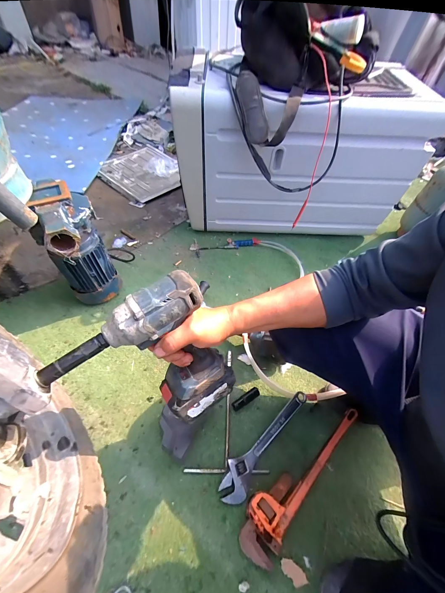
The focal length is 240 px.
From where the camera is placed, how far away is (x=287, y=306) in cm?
37.0

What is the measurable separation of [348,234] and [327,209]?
0.215 meters

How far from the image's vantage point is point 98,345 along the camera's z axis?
286 millimetres

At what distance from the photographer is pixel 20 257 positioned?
2.848ft

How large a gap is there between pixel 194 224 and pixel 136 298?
30.96 inches

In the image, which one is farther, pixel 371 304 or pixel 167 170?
pixel 167 170

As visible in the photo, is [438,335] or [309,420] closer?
[438,335]

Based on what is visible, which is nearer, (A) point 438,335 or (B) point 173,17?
(A) point 438,335

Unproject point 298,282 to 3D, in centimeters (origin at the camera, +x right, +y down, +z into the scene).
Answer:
(12.6, -2.4, 39.3)

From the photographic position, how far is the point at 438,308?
0.255 metres

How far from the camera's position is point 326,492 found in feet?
1.686

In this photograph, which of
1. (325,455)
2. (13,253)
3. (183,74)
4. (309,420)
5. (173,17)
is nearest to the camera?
(325,455)

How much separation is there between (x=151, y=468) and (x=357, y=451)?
48.0cm

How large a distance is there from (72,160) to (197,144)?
1.030 m

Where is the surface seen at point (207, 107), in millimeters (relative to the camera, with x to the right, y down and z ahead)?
(-41, -519, 651)

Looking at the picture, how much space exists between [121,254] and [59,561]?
0.851m

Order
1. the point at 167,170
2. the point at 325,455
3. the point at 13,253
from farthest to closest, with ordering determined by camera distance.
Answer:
1. the point at 167,170
2. the point at 13,253
3. the point at 325,455

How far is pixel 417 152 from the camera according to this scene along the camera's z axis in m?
0.746

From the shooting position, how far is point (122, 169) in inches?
54.42

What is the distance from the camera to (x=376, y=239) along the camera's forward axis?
3.456 feet

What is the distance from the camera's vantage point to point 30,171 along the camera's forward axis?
125.2cm

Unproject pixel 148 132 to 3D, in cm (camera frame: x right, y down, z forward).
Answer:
(-52.5, -117.0, 169.9)

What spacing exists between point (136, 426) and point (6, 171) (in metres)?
0.594
